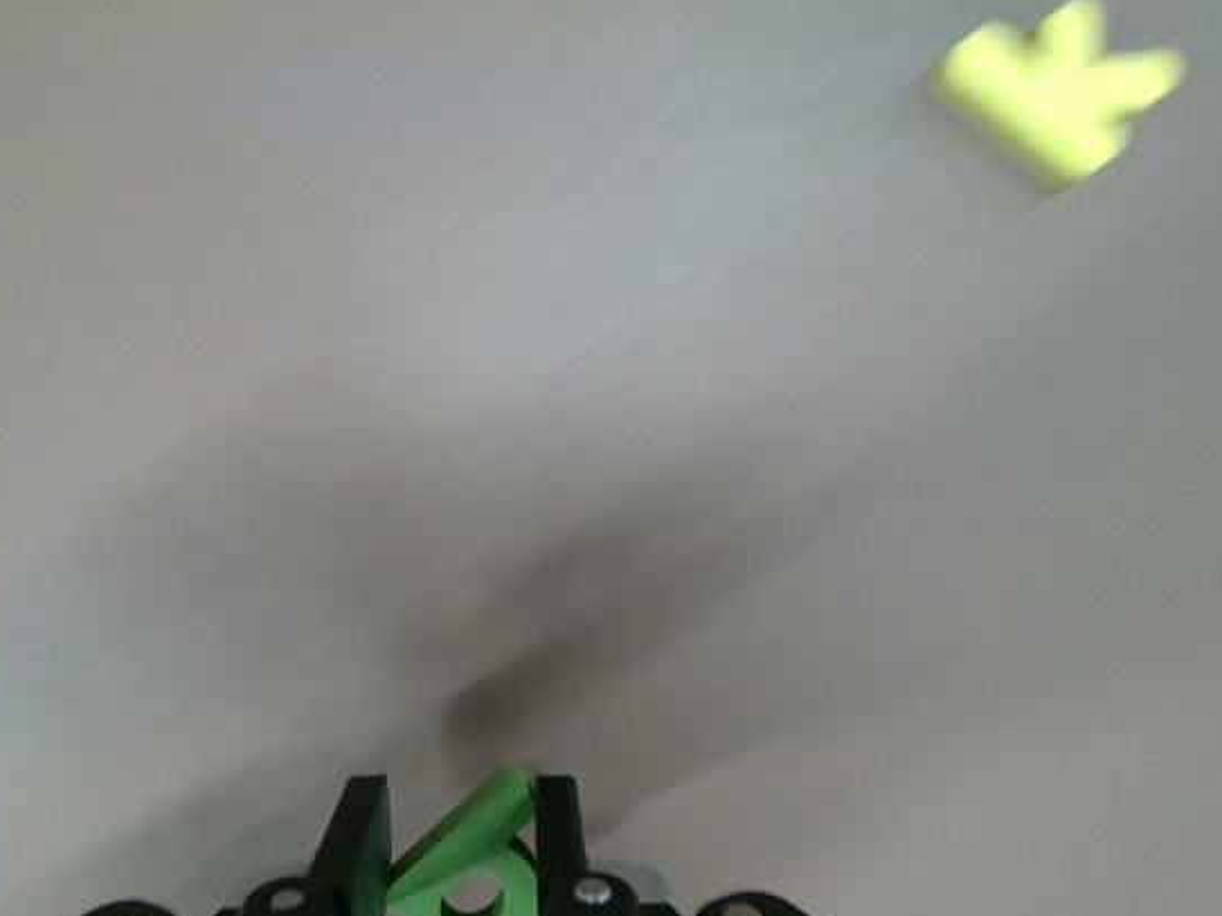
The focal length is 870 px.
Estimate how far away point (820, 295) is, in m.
0.16
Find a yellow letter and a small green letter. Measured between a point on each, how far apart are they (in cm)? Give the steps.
Yellow letter: at (1056, 93), depth ≈ 15.0 cm
Small green letter: at (469, 894), depth ≈ 16.9 cm
Offset across the image ≈ 18.0 cm
Depth offset = 16.9 - 15.0 = 1.9 cm
Distance = √(offset across the image² + depth offset²) = √(18.0² + 1.9²) = 18.1 cm
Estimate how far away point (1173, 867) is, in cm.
17.2
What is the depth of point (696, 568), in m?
0.17
